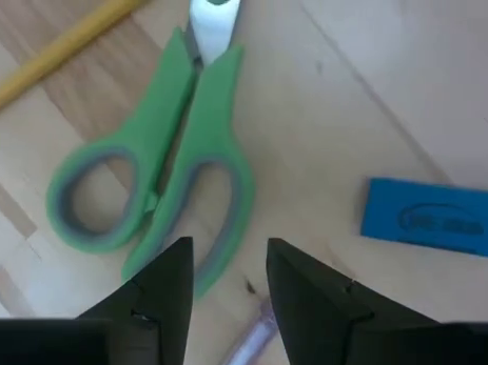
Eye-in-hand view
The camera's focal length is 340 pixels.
Rotating the image by a half turn, which half holds the blue eraser, left or right?
Options: left | right
=> left
If I crop a thin strip at a time from the left side, which of the blue eraser or the green-handled scissors stays in the picture longer?
Options: the green-handled scissors | the blue eraser
=> the blue eraser
To get the green-handled scissors more centred, should the arm rotate the camera a bit left?
Options: yes | no
=> yes
